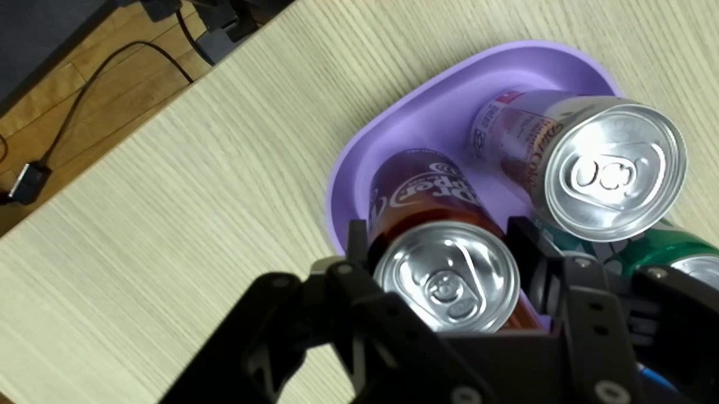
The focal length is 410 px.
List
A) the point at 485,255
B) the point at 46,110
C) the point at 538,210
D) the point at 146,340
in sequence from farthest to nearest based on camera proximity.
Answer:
the point at 46,110 → the point at 146,340 → the point at 538,210 → the point at 485,255

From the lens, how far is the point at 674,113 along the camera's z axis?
256 mm

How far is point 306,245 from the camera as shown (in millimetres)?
285

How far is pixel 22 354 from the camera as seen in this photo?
0.31 metres

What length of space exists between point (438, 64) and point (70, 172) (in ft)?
3.62

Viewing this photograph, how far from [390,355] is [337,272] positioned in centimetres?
4.0

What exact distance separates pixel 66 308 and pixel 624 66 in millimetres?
412

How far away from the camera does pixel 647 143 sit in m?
0.15

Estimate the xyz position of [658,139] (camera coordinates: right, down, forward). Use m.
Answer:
(0.110, -0.022, 0.153)

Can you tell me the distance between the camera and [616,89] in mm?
221

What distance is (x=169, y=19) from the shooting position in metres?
0.91

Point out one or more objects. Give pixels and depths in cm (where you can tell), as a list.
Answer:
- silver Diet Coke can (615, 173): 15.6 cm
- cable (77, 101)

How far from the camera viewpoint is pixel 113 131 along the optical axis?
992 mm

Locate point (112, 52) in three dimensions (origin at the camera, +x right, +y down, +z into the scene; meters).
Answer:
(-0.571, -0.330, 0.932)

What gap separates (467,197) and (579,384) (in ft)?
0.35

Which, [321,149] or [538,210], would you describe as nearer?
[538,210]

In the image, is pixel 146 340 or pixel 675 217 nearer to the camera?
pixel 675 217

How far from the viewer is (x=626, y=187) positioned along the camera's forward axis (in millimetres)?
158
